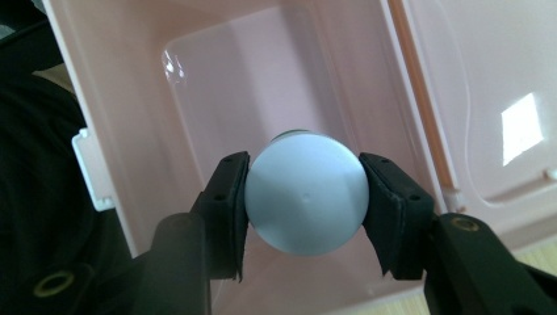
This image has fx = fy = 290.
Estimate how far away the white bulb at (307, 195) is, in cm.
9.0
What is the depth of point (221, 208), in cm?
7.3
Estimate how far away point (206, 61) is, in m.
0.260
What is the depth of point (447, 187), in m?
0.149
